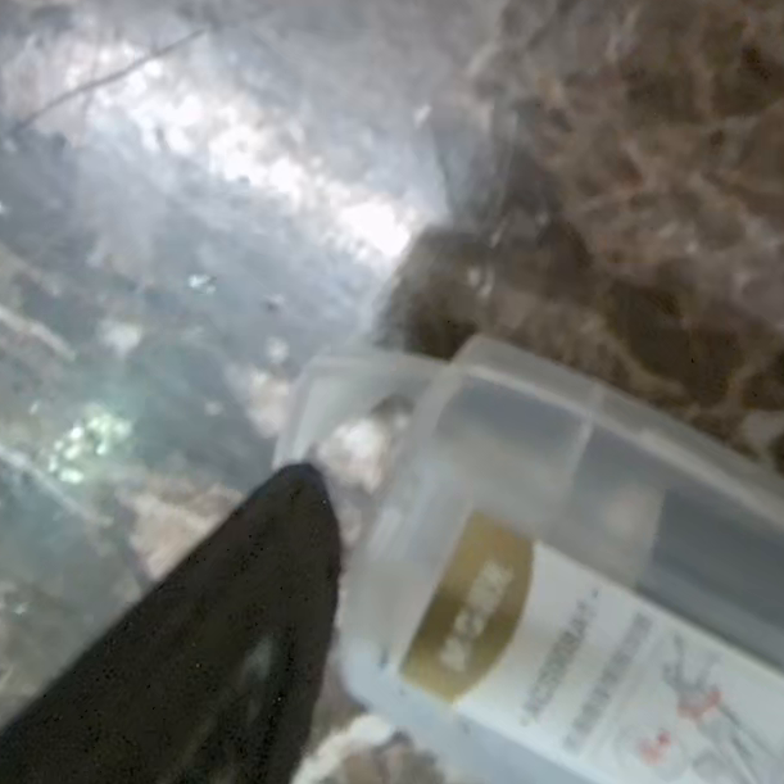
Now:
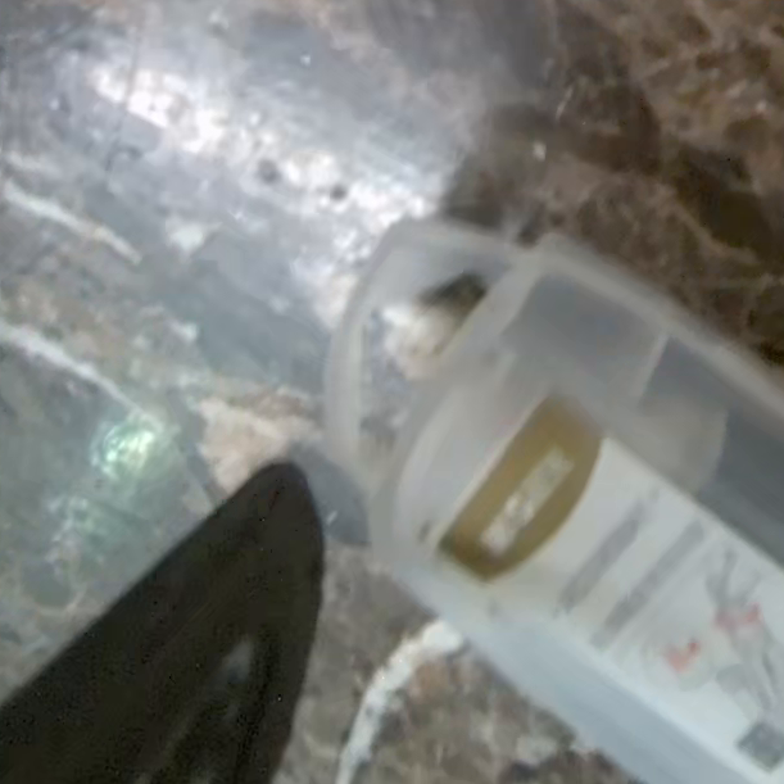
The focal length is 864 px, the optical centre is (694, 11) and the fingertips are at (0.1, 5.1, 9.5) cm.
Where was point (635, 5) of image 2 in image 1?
[570, 145]
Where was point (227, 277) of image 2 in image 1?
[162, 379]
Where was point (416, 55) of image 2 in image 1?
[353, 179]
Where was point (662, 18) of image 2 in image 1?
[597, 159]
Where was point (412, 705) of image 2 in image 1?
out of view
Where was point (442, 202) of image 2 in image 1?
[374, 322]
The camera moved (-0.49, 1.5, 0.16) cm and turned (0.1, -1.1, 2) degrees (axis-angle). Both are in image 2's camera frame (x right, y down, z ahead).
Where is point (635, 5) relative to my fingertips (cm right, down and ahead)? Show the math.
Match in image 1: (570, 145)
Lens distortion: small
With the camera's turn undone = (570, 145) rotated by (-0.1, 1.1, -2) degrees = (592, 150)
Disparity in y = 150 - 5 = 145 px
Pixels from centre = 150 - 11 = 139 px
Depth = (focal length × move down - pixels from centre × move ahead) / disparity = (864 × 1.5 - 139 × 0.16) / 145 = (1296 - 22.24) / 145 = 1273.76 / 145 = 8.8 cm
Right of the camera = (x - centre x) × depth / focal length = (635 - 694) × 8.8 / 864 = -0.6 cm
Down from the camera = (y - centre y) × depth / focal length = (5 - 11) × 8.8 / 864 = -0.1 cm
From the fingertips = (right, down, depth) - fingertips = (-0.6, -0.1, 8.8) - (0.1, 5.1, 9.5) = (-0.7, -5.2, -0.7) cm
Between the fingers? no
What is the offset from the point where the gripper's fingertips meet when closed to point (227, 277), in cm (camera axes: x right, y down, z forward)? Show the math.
Match in image 1: (162, 379)
Lens distortion: small
With the camera's turn undone = (162, 379) rotated by (-0.1, 1.1, -2) degrees = (197, 394)
Disparity in y = 394 - 277 = 117 px
Pixels from centre = 394 - 11 = 383 px
Depth = (focal length × move down - pixels from centre × move ahead) / disparity = (864 × 1.5 - 383 × 0.16) / 117 = (1296 - 61.28) / 117 = 1234.72 / 117 = 10.6 cm
Right of the camera ≈ -5.7 cm
Down from the camera ≈ 3.1 cm
From the fingertips = (right, down, depth) - fingertips = (-5.7, 3.1, 10.6) - (0.1, 5.1, 9.5) = (-5.8, -2.0, 1.1) cm
Between the fingers? no
